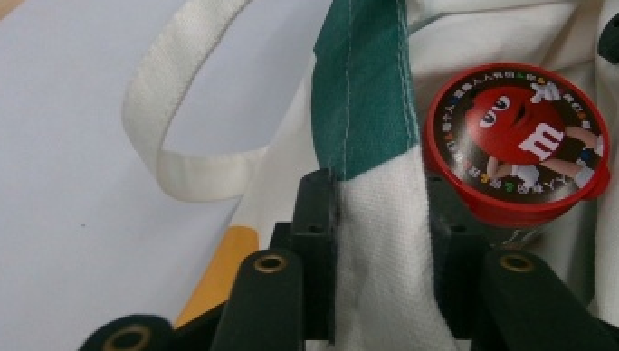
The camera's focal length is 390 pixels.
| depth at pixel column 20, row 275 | 22.7 cm |
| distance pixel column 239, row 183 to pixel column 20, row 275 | 13.2 cm |
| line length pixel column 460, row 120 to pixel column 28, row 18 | 35.7 cm |
